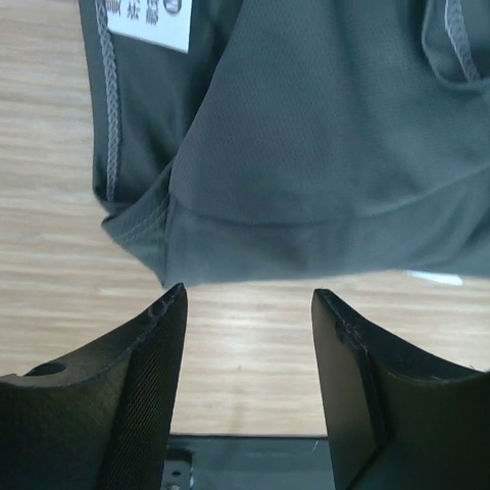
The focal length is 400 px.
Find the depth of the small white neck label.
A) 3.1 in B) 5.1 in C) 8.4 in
B)
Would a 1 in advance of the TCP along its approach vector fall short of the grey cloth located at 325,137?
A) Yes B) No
A)
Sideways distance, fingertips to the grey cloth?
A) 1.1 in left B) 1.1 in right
B)
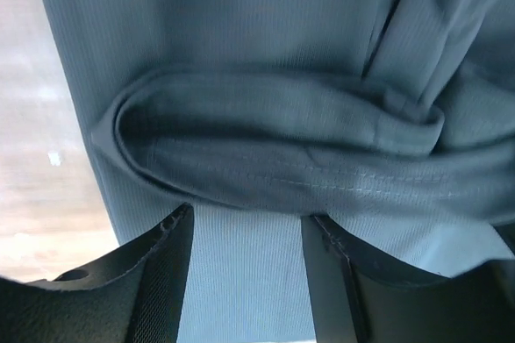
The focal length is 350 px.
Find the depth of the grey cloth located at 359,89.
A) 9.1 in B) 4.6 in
B)
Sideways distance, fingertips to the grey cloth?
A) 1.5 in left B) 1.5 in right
B)
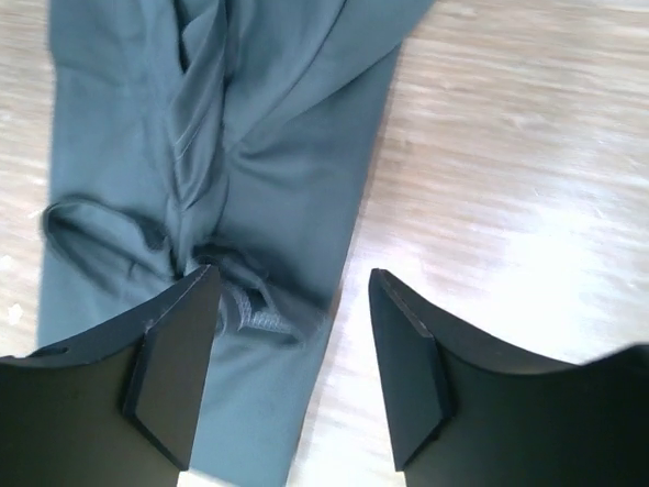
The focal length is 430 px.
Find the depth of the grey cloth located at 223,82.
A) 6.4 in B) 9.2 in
B)
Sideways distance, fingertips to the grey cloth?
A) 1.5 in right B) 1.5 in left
B)
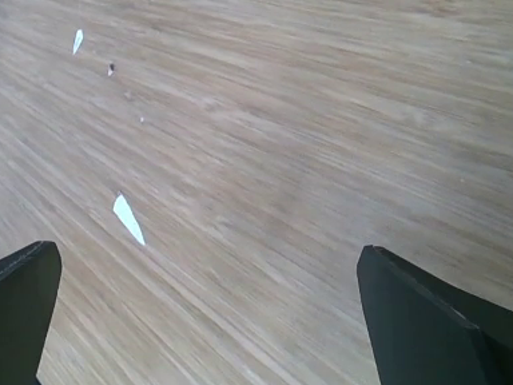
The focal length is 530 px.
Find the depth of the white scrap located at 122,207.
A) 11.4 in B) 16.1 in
A)
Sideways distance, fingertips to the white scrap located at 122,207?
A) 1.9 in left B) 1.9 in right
A)
